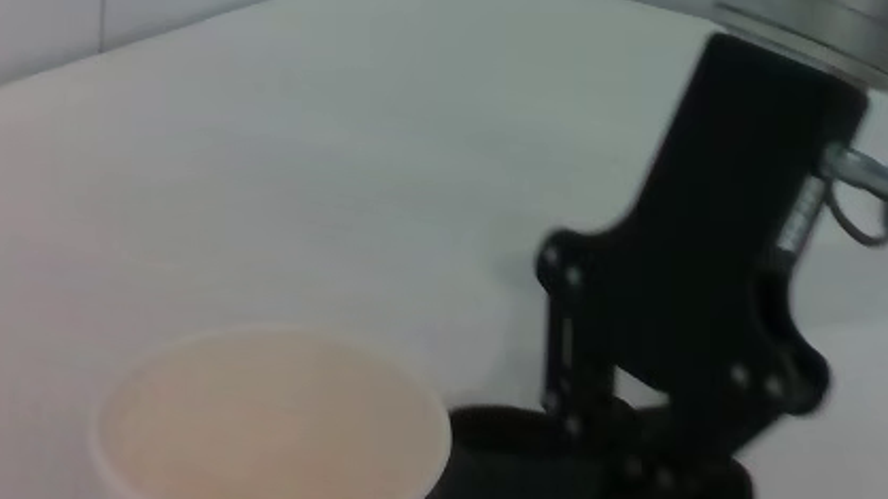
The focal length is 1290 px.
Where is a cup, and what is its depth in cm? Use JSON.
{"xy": [266, 463], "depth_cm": 29.3}
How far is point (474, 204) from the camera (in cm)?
57.3
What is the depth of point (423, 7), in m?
0.85
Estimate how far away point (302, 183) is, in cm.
56.5
